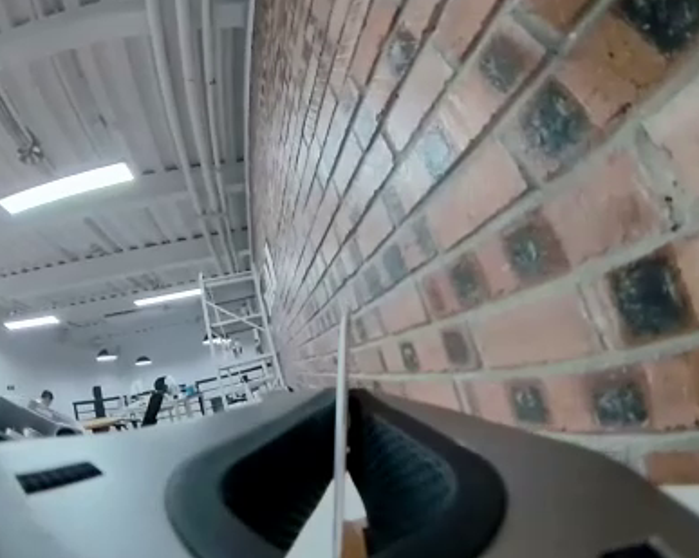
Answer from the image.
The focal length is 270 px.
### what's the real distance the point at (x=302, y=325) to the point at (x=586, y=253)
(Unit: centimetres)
approx. 100.6 cm

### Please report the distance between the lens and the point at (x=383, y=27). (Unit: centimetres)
approx. 23.5 cm

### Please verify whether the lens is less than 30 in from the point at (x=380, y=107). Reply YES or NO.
YES

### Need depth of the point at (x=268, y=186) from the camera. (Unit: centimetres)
approx. 120.3 cm

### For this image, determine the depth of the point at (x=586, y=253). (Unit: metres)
approx. 0.138 m

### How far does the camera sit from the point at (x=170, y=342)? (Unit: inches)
approx. 178.6 in

